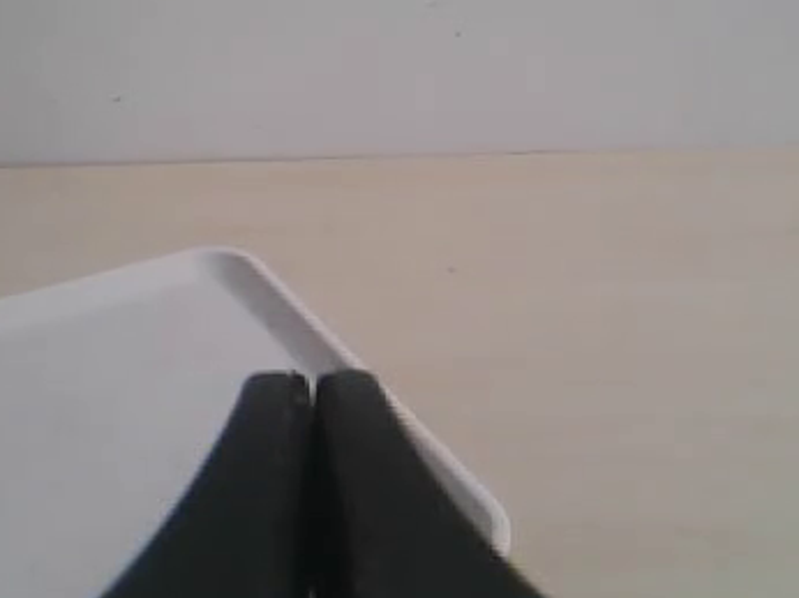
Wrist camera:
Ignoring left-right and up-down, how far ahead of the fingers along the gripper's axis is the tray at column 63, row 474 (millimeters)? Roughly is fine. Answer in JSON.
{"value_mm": 268}
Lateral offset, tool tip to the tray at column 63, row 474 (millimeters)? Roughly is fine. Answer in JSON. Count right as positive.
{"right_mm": -90}
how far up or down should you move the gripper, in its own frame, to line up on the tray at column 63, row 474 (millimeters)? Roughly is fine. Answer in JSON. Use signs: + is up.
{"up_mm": -201}
